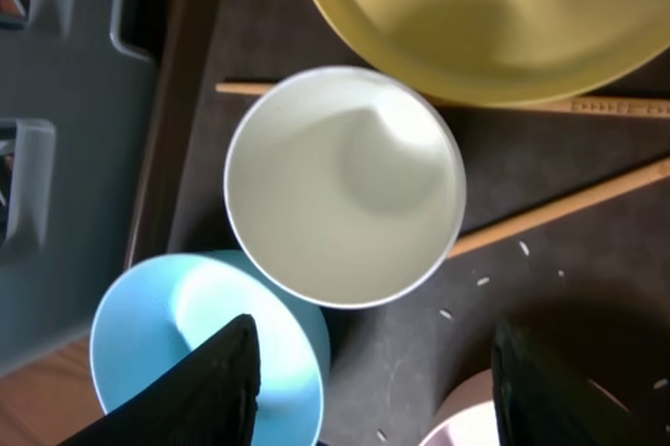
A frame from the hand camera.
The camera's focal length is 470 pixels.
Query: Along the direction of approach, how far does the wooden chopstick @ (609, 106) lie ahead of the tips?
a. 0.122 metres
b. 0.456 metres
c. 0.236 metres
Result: a.
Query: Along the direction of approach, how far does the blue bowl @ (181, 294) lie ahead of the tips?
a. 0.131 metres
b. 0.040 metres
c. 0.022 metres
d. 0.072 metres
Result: a.
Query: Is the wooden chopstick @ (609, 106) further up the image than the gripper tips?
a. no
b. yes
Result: b.
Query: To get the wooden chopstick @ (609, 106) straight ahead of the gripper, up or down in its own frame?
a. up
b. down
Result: a.
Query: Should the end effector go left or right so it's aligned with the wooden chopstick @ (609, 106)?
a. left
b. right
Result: b.
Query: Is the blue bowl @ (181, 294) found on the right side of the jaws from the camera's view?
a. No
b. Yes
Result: a.
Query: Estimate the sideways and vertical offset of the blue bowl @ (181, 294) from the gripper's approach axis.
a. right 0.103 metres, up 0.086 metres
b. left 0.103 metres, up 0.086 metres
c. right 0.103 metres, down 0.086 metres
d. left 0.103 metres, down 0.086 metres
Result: d.
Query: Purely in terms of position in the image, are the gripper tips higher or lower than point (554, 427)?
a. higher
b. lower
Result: a.
